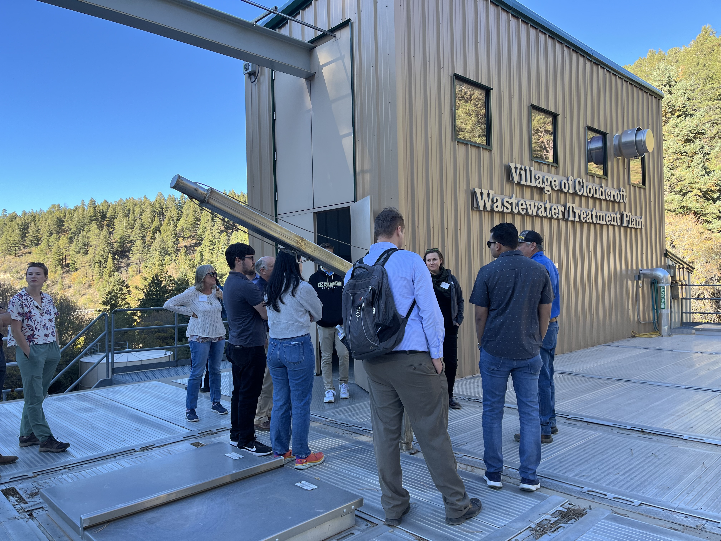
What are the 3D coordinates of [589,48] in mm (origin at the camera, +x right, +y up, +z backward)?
(5190, 5035, -11320)

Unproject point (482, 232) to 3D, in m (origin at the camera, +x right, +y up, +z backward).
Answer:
(2.12, 0.66, -8.62)

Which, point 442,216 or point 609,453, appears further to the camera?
point 442,216

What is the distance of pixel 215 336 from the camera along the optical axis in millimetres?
5918

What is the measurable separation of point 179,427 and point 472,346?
189 inches

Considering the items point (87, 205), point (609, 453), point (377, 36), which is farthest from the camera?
point (87, 205)

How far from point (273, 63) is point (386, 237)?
232 inches

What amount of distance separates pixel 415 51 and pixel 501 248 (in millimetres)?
4928

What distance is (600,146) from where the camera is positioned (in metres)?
11.5

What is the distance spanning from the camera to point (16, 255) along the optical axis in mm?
60781

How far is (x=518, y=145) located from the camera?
9.38 meters

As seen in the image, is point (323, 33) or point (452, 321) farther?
point (323, 33)

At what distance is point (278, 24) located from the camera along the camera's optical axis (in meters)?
9.45

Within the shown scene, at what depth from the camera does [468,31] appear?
846 cm

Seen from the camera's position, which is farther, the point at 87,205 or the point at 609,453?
the point at 87,205

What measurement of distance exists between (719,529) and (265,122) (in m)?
8.90

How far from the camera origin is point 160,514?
10.3ft

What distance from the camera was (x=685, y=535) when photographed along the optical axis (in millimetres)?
2961

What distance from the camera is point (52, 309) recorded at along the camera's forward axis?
15.9 ft

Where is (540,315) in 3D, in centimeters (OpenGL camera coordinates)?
(133, -33, -371)

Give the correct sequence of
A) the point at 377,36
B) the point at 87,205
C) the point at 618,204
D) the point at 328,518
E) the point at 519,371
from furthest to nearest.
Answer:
the point at 87,205 > the point at 618,204 > the point at 377,36 > the point at 519,371 > the point at 328,518

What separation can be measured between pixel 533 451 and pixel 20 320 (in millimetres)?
4479

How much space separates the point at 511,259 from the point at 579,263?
26.4 feet
